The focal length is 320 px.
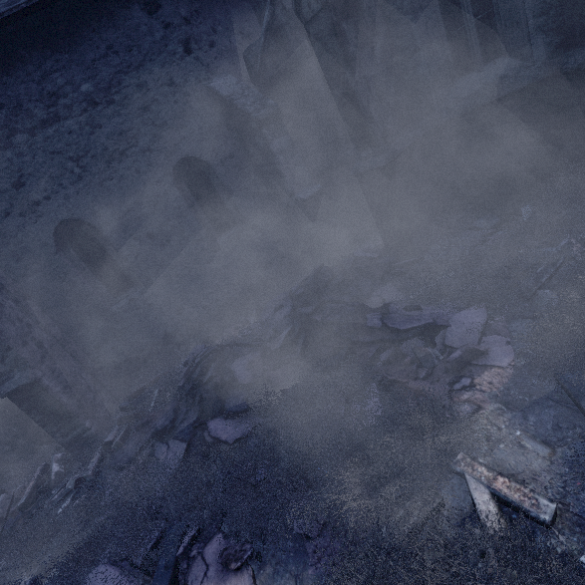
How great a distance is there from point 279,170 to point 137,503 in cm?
632

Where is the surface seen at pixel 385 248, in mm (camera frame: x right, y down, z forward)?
(2055, -973, 7054)

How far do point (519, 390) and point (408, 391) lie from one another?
1.15 meters

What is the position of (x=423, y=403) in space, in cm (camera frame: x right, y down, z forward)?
(152, 129, 372)

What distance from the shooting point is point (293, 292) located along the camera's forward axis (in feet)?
23.6

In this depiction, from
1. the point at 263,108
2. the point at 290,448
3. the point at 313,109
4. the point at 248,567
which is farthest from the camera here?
the point at 313,109

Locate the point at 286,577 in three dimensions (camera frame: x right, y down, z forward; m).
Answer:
(-0.06, 2.72, 3.06)

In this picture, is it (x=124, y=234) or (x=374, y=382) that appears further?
(x=124, y=234)

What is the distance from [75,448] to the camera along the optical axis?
254 inches

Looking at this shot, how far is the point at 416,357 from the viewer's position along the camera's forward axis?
444 centimetres

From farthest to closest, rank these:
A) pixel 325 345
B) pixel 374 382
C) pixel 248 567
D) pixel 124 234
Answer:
pixel 124 234 → pixel 325 345 → pixel 374 382 → pixel 248 567

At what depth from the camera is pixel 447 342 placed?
4.22 m

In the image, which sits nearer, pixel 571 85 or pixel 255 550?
pixel 255 550

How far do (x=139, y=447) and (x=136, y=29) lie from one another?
7.91m

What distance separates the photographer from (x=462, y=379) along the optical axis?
3724 mm

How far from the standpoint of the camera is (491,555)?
236 centimetres

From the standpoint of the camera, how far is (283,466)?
3801 millimetres

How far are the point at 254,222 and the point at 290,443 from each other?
18.3 ft

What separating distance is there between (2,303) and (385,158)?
772 centimetres

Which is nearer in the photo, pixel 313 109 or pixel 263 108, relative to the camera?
pixel 263 108

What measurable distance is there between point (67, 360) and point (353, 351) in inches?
249

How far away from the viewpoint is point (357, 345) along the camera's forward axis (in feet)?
15.6

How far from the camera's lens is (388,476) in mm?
3111
